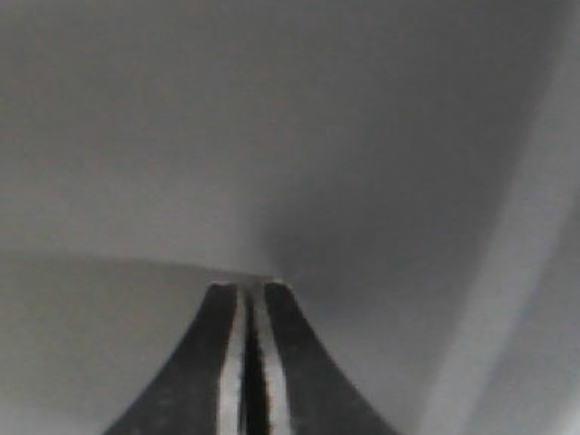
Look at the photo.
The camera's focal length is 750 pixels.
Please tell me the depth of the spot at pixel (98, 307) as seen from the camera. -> The image puts the spot at pixel (98, 307) at a depth of 11.8 cm.
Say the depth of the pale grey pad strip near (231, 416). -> The pale grey pad strip near (231, 416) has a depth from the camera of 8.2 cm.
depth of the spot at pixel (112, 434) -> The spot at pixel (112, 434) has a depth from the camera of 7.6 cm.
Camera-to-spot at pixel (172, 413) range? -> The spot at pixel (172, 413) sits 8.0 cm from the camera.
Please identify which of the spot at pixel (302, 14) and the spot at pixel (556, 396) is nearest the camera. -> The spot at pixel (302, 14) and the spot at pixel (556, 396) differ in depth, and the closer of them is the spot at pixel (302, 14).
